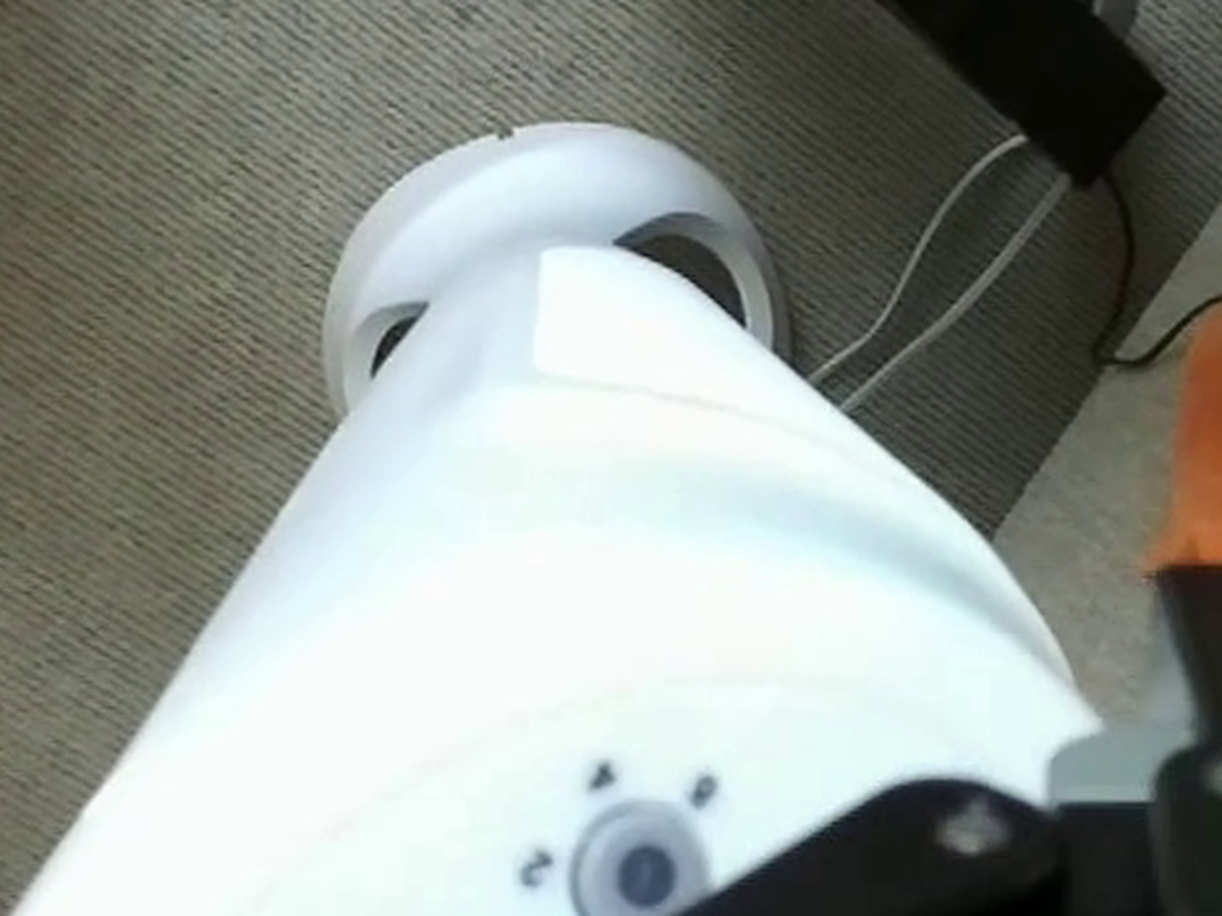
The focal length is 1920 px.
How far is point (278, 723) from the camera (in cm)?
17.5
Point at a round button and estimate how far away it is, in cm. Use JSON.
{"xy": [637, 857], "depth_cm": 16.6}
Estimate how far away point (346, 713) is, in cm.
17.4
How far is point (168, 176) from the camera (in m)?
1.066
